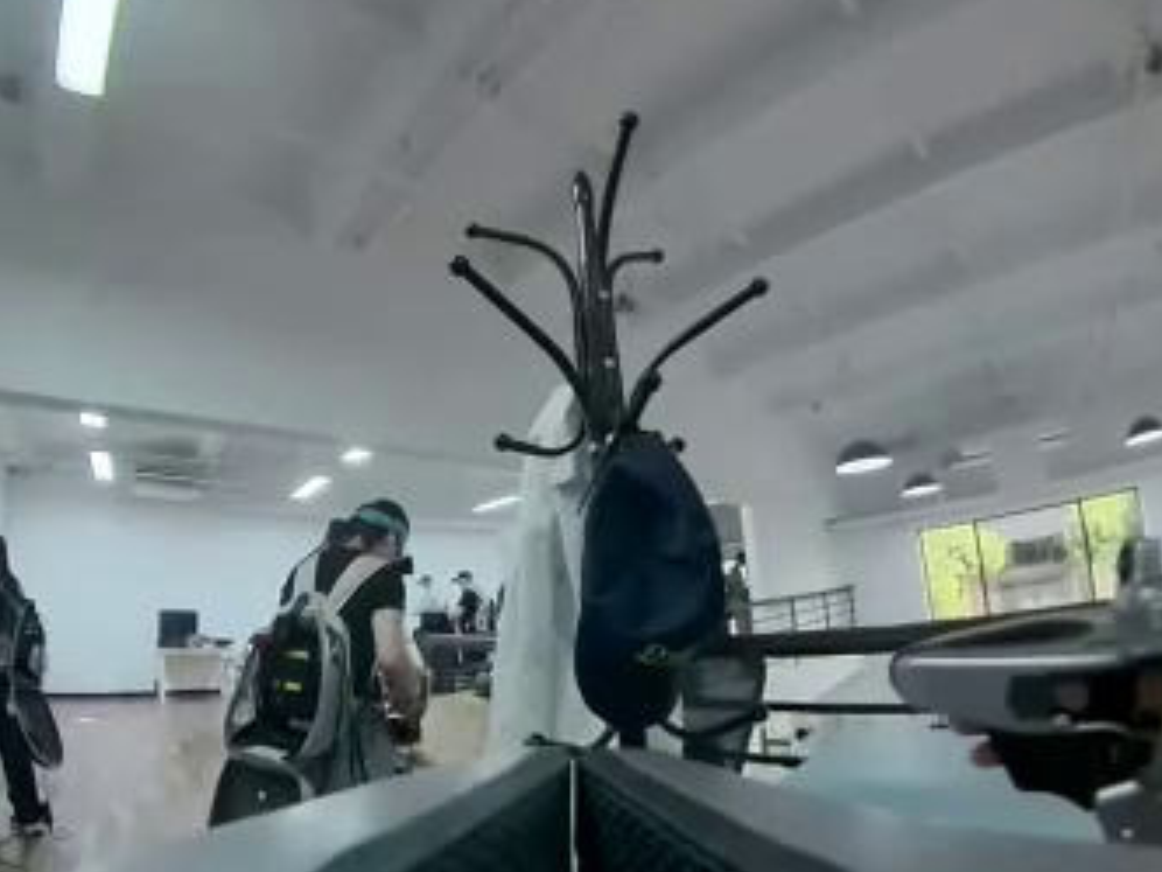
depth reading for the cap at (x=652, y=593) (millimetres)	460
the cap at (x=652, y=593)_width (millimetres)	126
